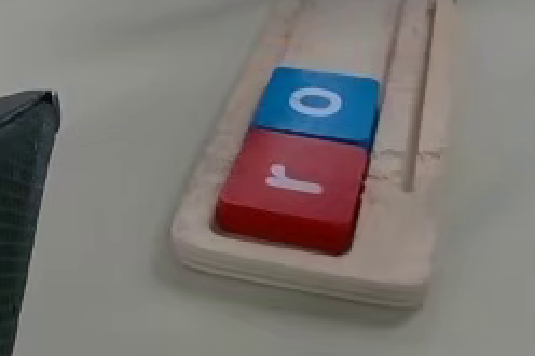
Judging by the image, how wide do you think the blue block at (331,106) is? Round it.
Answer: 1 inch
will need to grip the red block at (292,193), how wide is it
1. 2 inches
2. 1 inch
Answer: 2
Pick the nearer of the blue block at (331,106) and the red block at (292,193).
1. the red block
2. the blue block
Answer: 1
